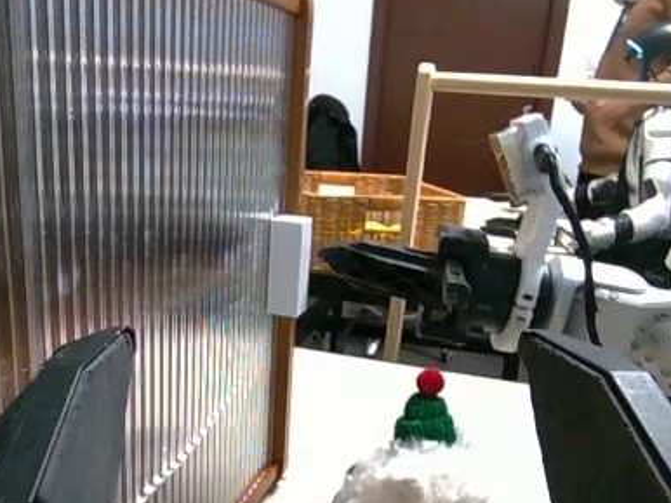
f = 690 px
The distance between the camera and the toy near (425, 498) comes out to 12.1 inches.
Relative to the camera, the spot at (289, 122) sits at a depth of 15.1 inches.
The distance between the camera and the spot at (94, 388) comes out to 3.3 inches.
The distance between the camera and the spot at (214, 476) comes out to 13.6 inches.
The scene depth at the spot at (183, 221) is 10.9 inches.
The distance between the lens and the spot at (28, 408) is 3.0 inches.
